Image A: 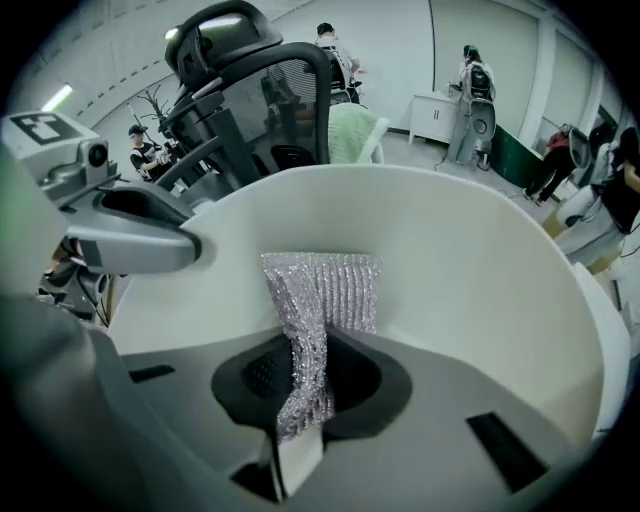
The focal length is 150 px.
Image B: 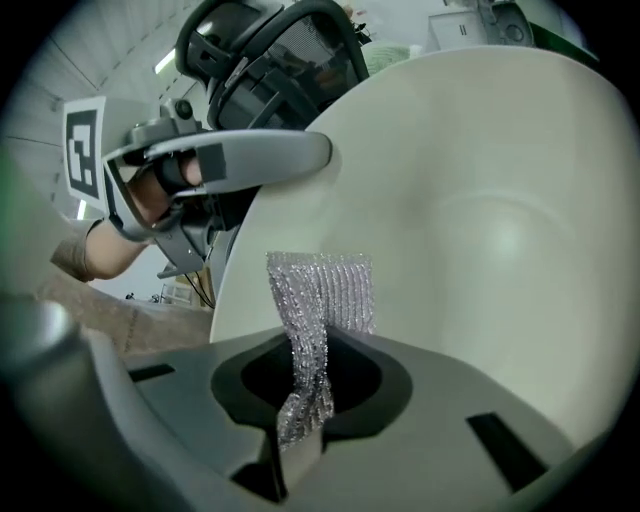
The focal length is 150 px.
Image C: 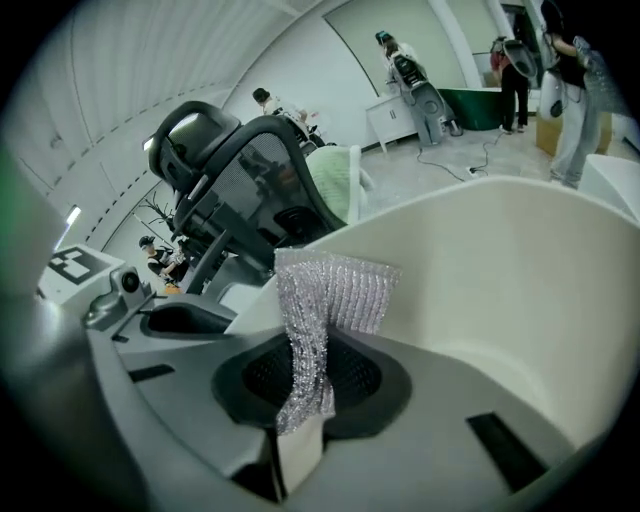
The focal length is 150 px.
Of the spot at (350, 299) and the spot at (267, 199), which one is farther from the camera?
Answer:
spot at (267, 199)
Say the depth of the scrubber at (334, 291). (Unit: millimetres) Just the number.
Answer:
100
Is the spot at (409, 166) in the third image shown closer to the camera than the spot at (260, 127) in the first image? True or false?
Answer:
false
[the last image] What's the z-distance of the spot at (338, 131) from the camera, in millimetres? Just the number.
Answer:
2158
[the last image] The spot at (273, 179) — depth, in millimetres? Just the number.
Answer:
401
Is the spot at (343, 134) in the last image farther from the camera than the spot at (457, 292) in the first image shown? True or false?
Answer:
true
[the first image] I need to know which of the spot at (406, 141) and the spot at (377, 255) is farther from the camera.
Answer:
spot at (406, 141)
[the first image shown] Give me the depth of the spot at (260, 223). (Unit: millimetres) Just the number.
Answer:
96
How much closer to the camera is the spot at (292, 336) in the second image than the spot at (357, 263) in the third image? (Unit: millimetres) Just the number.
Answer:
27
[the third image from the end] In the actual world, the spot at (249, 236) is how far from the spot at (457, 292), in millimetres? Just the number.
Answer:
163
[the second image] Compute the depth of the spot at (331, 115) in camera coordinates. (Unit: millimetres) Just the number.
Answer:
80
